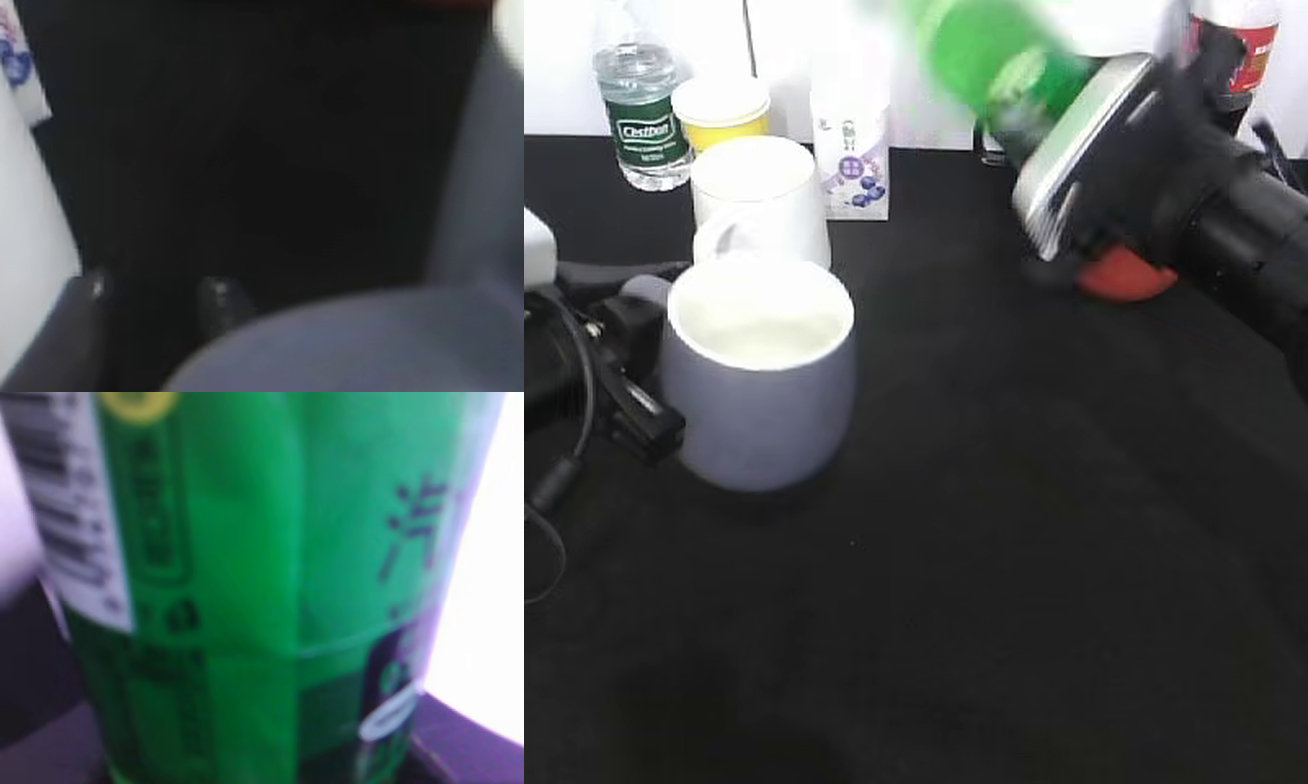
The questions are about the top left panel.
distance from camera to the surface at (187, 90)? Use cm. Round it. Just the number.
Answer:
36
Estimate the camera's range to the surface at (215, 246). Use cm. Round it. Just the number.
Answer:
29
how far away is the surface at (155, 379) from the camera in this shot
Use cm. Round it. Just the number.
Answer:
25
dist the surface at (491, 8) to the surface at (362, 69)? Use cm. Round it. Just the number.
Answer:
6
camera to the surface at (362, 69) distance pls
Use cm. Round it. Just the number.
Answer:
35
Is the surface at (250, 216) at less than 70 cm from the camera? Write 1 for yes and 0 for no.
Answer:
1
